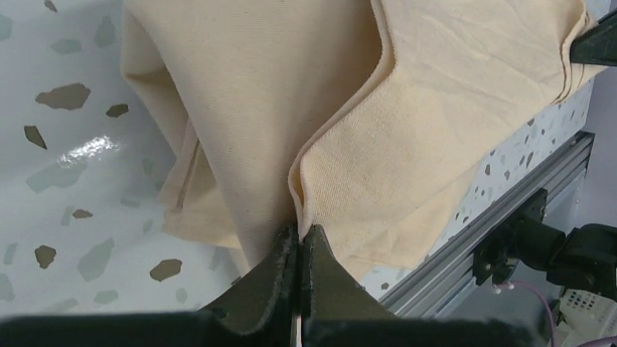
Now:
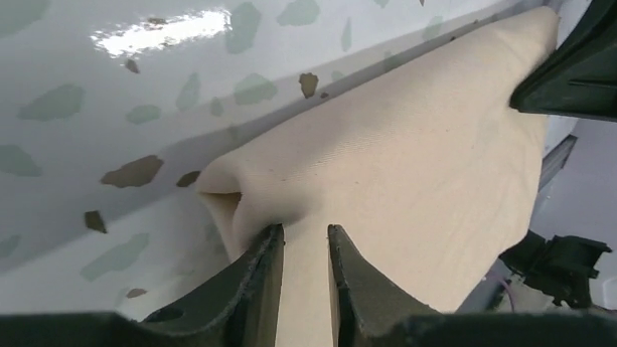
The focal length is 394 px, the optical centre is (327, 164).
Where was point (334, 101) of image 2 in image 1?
hidden
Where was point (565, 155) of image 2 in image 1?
[585, 154]
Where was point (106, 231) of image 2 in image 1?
[45, 147]
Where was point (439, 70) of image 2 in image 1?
hidden
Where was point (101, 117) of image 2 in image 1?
[29, 44]
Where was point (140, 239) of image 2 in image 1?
[78, 161]
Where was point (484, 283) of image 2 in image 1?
[515, 293]
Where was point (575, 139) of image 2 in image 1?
[592, 136]
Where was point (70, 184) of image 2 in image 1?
[9, 99]
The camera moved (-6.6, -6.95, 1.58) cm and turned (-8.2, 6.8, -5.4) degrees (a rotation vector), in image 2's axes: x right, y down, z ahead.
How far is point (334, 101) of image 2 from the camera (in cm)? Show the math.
Same point in image 1: hidden, so can't triangulate
Estimated depth ≈ 18.4 cm
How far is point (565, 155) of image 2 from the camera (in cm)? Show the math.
Same point in image 1: (585, 154)
Lens distortion: small
Without the rotation = (585, 154) rotated by (8.2, -6.8, 5.4) degrees = (527, 121)
Shift in x = 527 − 565 = -38 px
Pixels from centre = 527 − 327 = 200 px
Depth = (focal length × move right − pixels from centre × move ahead) ÷ shift = (394 × (-6.6) − 200 × 1.58) ÷ (-38) = (-2600.4 − 316) ÷ (-38) = -2916.4 ÷ (-38) = 76.7 cm
